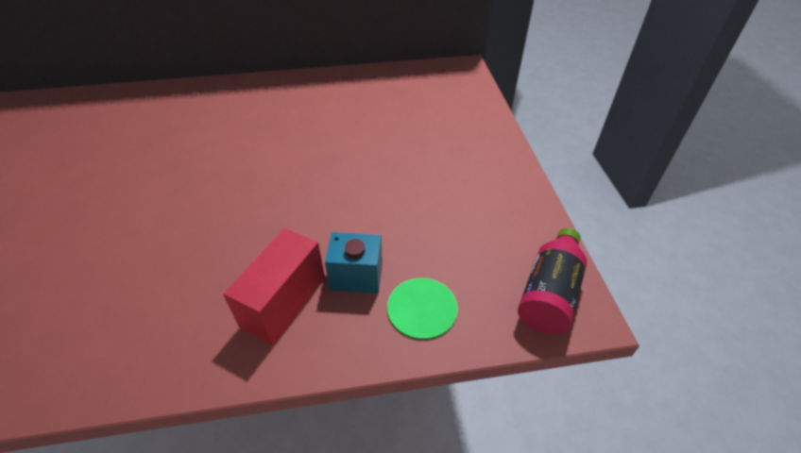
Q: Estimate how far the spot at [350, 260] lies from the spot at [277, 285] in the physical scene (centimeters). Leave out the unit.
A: 9
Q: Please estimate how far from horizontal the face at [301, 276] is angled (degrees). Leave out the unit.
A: 90
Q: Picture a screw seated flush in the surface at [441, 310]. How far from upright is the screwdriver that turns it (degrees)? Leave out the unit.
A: 0
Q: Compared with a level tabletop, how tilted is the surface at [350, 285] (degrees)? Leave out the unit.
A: 90
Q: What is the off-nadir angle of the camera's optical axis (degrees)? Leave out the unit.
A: 42
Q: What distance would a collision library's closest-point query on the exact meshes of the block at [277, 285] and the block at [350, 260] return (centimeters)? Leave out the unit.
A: 1
